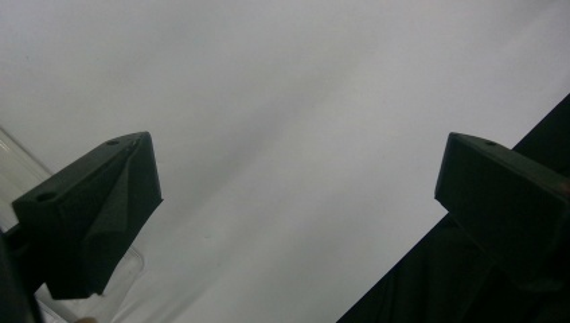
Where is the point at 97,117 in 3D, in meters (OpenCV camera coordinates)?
(-0.108, -0.025, 0.167)

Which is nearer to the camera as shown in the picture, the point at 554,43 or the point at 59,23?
the point at 59,23

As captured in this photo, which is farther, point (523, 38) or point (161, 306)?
point (523, 38)

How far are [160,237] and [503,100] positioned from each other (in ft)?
0.882

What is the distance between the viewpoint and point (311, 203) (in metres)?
0.200

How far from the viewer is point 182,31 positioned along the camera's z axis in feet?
0.563

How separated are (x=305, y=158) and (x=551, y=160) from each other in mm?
209

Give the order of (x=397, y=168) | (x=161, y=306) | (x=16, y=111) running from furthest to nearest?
1. (x=397, y=168)
2. (x=161, y=306)
3. (x=16, y=111)

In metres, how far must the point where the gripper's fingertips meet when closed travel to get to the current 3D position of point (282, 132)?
0.084

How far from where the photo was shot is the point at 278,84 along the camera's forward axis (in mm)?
187

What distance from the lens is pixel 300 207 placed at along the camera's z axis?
0.199 m

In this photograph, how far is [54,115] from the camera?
0.531ft

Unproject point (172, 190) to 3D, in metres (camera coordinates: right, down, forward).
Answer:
(-0.069, 0.018, 0.179)

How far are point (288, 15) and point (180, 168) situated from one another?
117 millimetres

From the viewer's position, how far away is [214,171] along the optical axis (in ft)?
0.603

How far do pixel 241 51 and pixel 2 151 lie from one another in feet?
0.471

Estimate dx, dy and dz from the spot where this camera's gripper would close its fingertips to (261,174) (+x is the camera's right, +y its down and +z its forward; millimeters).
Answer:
(-20, 13, 83)

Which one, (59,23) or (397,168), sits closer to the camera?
(59,23)

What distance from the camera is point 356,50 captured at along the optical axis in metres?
0.196

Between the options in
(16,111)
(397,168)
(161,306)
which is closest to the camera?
(16,111)

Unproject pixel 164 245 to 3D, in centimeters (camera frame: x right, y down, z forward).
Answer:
(-7.5, 5.2, 18.2)

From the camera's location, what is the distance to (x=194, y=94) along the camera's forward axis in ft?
0.579

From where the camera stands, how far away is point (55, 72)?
160 millimetres

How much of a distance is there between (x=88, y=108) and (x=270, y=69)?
0.357ft

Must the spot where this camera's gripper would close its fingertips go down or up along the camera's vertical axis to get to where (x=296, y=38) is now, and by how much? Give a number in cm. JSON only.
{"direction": "up", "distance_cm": 7.4}

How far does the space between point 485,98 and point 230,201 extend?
0.206 m

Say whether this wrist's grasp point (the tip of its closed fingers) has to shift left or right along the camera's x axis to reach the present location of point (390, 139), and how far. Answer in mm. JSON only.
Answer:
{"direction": "right", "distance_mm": 70}
